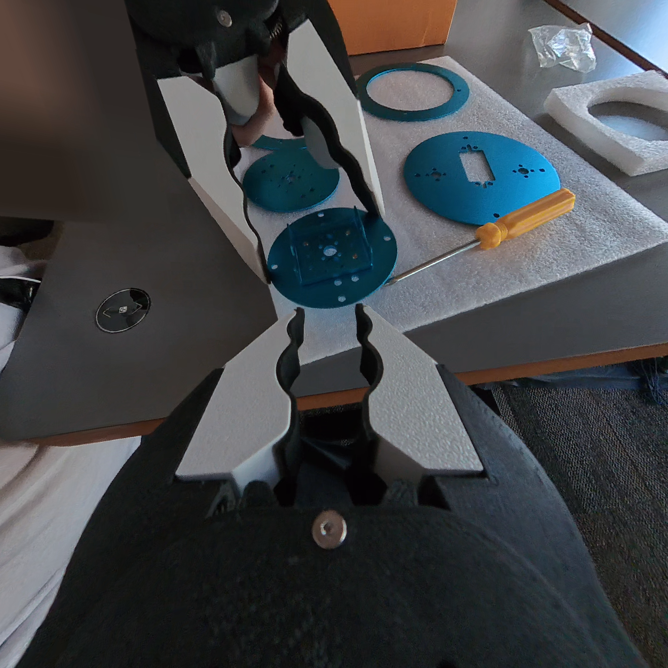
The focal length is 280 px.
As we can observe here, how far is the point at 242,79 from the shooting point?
15.6 centimetres

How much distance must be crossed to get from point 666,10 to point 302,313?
666 millimetres

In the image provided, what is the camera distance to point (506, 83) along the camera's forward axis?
30.1 cm

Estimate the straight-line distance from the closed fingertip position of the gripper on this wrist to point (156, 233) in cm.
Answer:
16.3

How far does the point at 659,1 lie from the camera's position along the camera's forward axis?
0.388 m

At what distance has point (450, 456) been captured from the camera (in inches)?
2.61

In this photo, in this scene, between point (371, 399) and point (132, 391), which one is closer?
point (371, 399)

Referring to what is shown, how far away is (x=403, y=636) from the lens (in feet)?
0.128

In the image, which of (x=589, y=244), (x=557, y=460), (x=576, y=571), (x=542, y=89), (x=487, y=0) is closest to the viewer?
(x=576, y=571)

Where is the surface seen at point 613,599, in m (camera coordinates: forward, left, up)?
(0.630, -0.629, -0.597)

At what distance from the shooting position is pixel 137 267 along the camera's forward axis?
7.96 inches

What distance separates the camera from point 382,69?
31.5 cm

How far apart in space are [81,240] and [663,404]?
1.323 meters

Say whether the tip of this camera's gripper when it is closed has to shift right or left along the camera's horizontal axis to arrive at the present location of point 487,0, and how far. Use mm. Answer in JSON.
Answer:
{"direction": "right", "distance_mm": 228}

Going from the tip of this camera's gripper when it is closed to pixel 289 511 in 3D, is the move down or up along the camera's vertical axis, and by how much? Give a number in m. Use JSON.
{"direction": "down", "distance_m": 0.047}

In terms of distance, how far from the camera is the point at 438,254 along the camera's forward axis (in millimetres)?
194

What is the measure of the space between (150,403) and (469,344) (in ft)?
0.611

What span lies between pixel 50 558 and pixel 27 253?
1.358 ft

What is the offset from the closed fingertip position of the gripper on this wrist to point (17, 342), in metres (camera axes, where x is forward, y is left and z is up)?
(0.024, 0.198, -0.019)

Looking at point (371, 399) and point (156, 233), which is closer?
point (371, 399)

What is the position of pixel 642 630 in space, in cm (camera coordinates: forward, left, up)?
(60.5, -66.7, -64.1)

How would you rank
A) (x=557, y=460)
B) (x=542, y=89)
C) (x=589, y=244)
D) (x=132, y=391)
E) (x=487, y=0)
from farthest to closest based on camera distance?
(x=557, y=460)
(x=487, y=0)
(x=542, y=89)
(x=589, y=244)
(x=132, y=391)

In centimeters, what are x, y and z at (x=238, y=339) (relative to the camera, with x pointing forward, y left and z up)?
(17.3, 5.9, -0.3)

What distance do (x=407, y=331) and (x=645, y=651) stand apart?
1.000 m

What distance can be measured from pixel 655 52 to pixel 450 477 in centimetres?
55.8

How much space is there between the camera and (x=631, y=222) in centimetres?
20.0

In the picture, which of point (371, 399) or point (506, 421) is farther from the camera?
point (506, 421)
